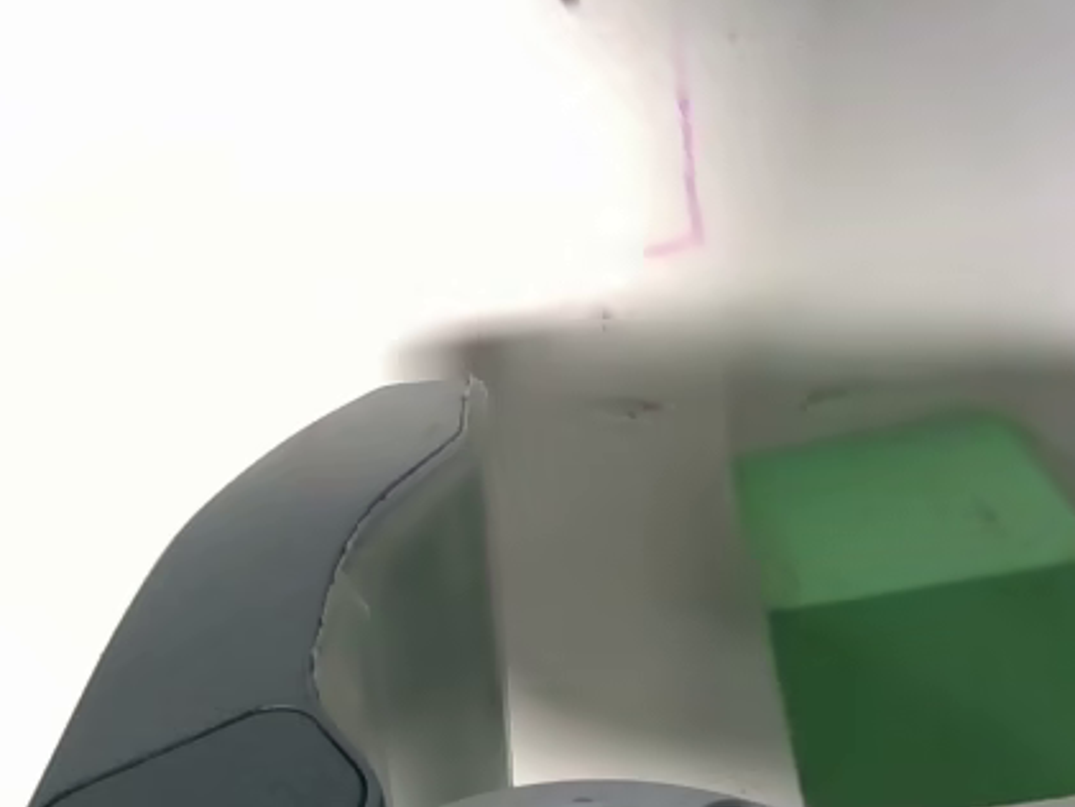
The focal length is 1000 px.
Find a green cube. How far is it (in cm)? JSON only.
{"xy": [935, 586], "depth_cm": 11.1}
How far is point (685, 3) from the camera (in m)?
0.125
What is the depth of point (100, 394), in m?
0.164
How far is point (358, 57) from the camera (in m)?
0.133
